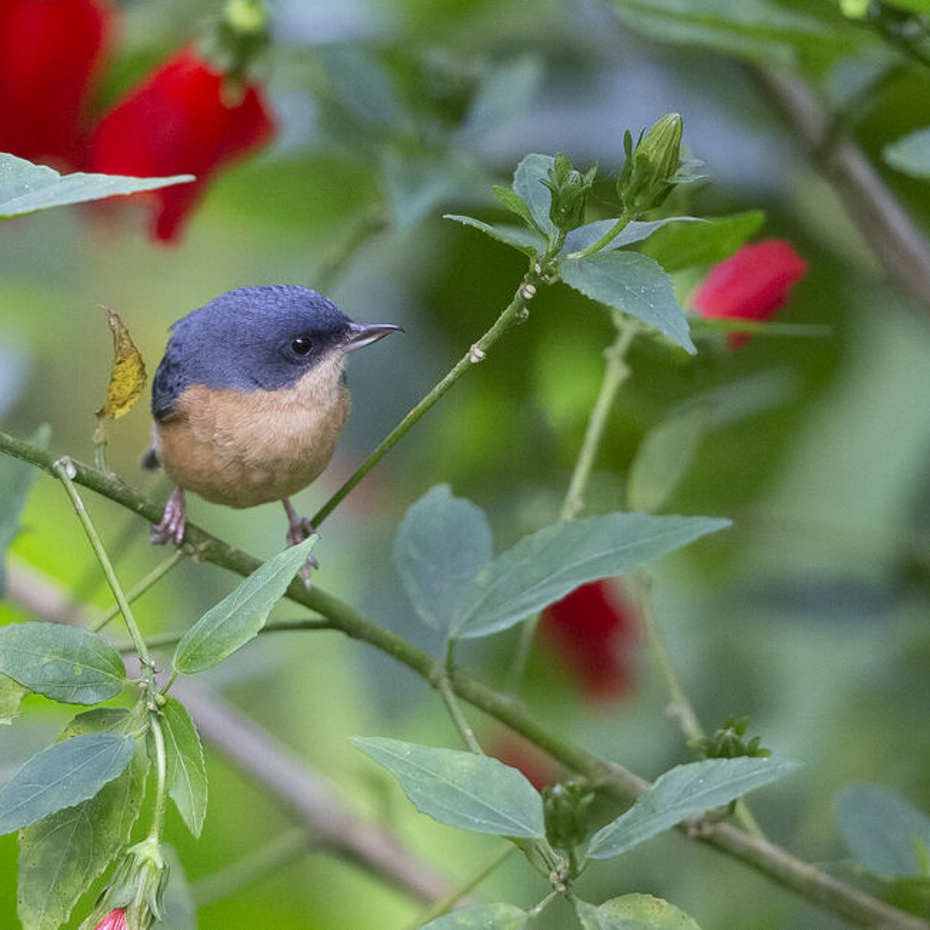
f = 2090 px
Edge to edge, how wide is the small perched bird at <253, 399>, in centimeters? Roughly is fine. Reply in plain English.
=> Edge to edge, the small perched bird at <253, 399> spans 5 centimeters.
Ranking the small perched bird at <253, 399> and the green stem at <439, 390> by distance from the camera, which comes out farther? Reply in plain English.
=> In terms of distance to the camera, between the small perched bird at <253, 399> and the green stem at <439, 390> the larger belongs to the small perched bird.
